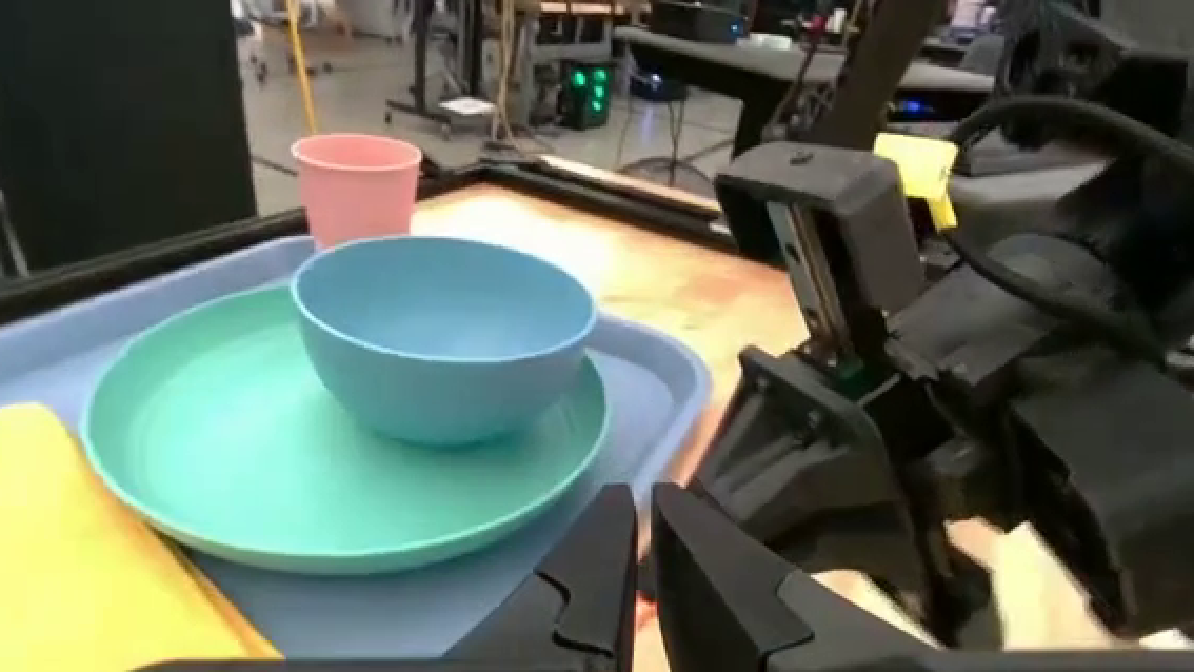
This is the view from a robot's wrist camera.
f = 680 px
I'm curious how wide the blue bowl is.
13 cm
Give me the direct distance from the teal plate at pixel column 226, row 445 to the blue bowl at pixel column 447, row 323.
14 cm
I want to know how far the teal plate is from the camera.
33 cm
